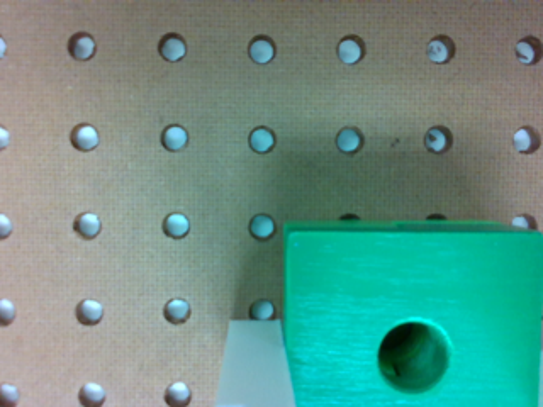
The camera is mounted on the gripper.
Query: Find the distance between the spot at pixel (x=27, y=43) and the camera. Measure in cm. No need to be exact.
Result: 15
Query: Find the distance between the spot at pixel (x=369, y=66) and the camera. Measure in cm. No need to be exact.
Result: 15
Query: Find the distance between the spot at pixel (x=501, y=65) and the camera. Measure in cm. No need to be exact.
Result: 15
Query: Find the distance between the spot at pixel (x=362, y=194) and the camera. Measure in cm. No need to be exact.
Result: 15
